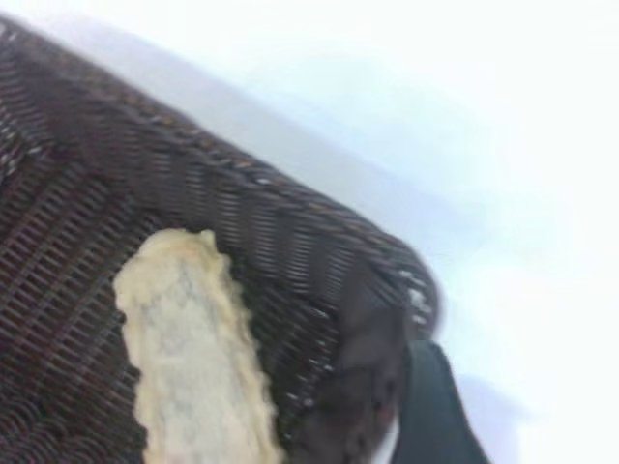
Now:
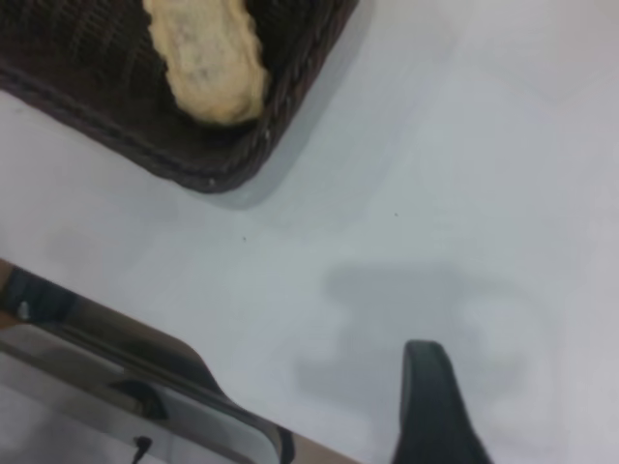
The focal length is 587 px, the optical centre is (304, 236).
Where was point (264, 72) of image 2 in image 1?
[280, 453]
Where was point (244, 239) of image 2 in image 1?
out of view
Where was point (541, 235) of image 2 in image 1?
out of view
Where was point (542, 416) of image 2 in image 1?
out of view
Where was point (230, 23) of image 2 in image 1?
[239, 388]
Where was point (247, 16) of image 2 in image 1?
[261, 377]
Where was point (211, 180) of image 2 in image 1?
out of view
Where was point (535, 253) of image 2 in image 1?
out of view
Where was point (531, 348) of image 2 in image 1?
out of view
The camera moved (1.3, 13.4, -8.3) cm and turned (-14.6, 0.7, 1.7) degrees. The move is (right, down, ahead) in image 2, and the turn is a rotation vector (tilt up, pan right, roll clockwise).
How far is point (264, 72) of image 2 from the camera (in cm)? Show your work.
Match in image 1: (280, 453)
Lens distortion: small
With the camera's turn undone = (280, 453) rotated by (14.6, -0.7, -1.7) degrees = (278, 295)
Disparity in y = 295 - 72 = 223 px
Pixels from centre = 295 - 236 = 59 px
Depth = (focal length * move down - pixels from centre * move ahead) / disparity = (587 * 13.4 - 59 * (-8.3)) / 223 = (7865.8 - (-489.7)) / 223 = 8355.5 / 223 = 37.5 cm
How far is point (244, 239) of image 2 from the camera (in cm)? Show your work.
Match in image 1: out of view, so can't triangulate
Estimated depth: about 42.3 cm
